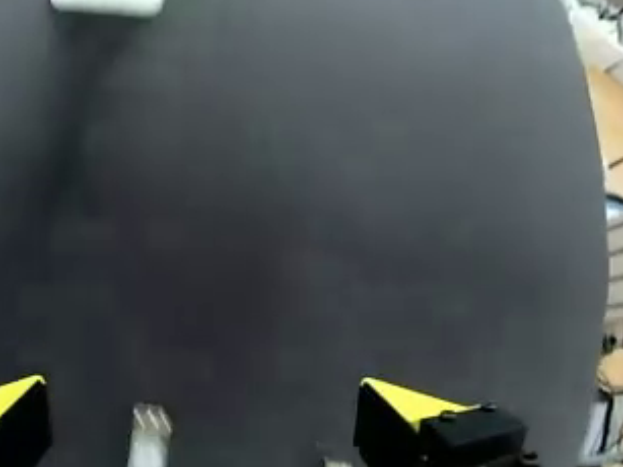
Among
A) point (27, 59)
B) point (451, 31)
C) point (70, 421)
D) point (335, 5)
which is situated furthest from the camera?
point (451, 31)

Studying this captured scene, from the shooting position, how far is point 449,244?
246 millimetres

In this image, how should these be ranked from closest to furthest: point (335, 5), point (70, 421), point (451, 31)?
point (70, 421)
point (335, 5)
point (451, 31)

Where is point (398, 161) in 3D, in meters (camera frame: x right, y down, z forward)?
(0.053, -0.042, 0.250)

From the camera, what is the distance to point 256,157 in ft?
0.743

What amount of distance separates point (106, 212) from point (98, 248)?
0.020 m

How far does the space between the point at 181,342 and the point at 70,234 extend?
7.9 cm

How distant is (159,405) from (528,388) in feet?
0.739

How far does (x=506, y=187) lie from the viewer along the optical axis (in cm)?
26.9

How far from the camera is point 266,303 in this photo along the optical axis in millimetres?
209

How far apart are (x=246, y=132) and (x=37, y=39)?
15.1cm

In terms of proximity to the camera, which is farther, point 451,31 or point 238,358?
point 451,31

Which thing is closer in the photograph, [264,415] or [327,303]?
[264,415]

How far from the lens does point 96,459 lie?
0.549 ft

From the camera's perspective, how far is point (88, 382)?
6.91 inches

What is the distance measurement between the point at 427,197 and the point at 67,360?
215 millimetres

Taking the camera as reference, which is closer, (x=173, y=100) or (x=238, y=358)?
(x=238, y=358)

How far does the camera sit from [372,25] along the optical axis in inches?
10.79

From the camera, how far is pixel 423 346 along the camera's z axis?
227 millimetres

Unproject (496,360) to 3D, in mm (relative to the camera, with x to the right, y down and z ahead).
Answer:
(117, 75, 238)

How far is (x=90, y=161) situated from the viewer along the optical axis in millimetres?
201

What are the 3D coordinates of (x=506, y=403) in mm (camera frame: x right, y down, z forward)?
(128, 103, 235)

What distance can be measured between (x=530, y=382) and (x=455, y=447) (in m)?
0.217
